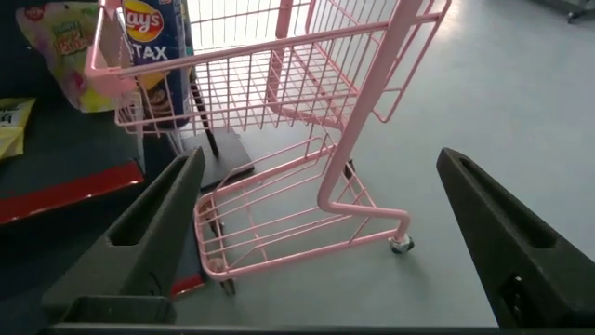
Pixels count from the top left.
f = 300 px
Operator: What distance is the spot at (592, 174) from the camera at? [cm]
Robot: 126.2 cm
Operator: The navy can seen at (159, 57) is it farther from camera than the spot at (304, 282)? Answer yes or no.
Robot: no
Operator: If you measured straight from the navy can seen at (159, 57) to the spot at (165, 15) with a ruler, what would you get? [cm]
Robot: 5.3 cm
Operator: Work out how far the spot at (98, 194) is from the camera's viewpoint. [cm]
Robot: 56.1 cm
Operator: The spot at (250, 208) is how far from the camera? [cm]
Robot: 112.2 cm
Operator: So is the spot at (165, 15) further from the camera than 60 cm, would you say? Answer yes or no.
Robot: no
